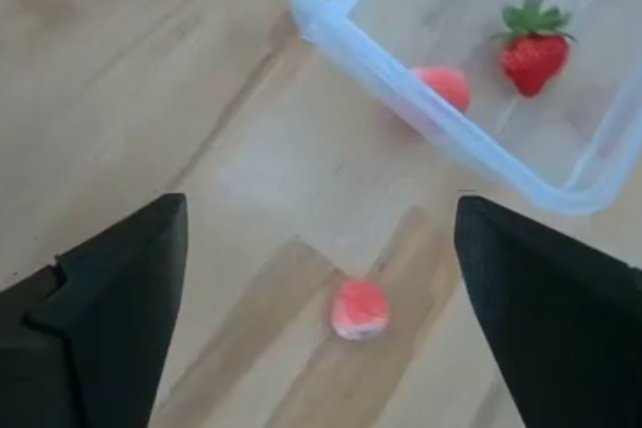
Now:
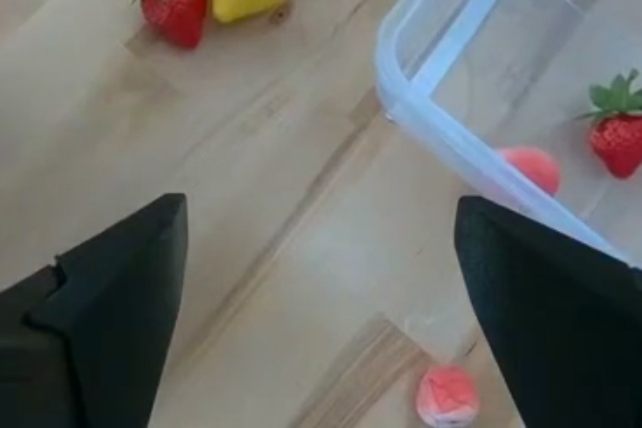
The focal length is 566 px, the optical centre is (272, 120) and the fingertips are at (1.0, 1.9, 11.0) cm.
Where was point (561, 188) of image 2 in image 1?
[471, 106]
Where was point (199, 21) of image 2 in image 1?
out of view
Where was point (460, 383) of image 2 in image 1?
[373, 297]
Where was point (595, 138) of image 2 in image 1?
[506, 58]
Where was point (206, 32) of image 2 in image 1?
out of view
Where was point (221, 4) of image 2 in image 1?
out of view
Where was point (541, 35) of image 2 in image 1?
out of view
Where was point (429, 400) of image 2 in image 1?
[343, 314]
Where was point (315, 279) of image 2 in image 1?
[231, 202]
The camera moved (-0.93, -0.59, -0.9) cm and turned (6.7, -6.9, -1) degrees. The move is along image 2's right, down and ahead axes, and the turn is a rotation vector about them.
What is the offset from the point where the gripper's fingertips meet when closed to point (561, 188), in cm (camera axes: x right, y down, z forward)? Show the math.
In image 1: (471, 106)
Lens distortion: small
Corrected for the turn = (471, 106) rotated by (-6.7, 6.9, 1) degrees = (552, 178)
Shift in y = 178 − 188 = -10 px
Pixels from centre = 178 − 120 = 58 px
Depth = (focal length × move down − pixels from centre × move ahead) ÷ shift = (566 × (-0.59) − 58 × (-0.9)) ÷ (-10) = (-333.94 − (-52.2)) ÷ (-10) = -281.74 ÷ (-10) = 28.2 cm
Right of the camera = (x − centre x) × depth ÷ focal length = (561 − 272) × 28.2 ÷ 566 = 14.4 cm
Down from the camera = (y − centre y) × depth ÷ focal length = (188 − 120) × 28.2 ÷ 566 = 3.4 cm
Offset = (right, down, depth) − fingertips = (14.4, 3.4, 28.2) − (1.0, 1.9, 11.0) = (13.4, 1.5, 17.2) cm
Is that point where the fingertips would close? no
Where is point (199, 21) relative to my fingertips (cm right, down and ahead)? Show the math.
In image 1: out of view, so can't triangulate
Depth ≈ 27.5 cm
Right of the camera = (x − centre x) × depth ÷ focal length = (199 − 272) × 27.5 ÷ 566 = -3.5 cm
Down from the camera = (y − centre y) × depth ÷ focal length = (21 − 120) × 27.5 ÷ 566 = -4.8 cm
Offset = (right, down, depth) − fingertips = (-3.5, -4.8, 27.5) − (1.0, 1.9, 11.0) = (-4.5, -6.7, 16.5) cm
Is that point where the fingertips would close? no
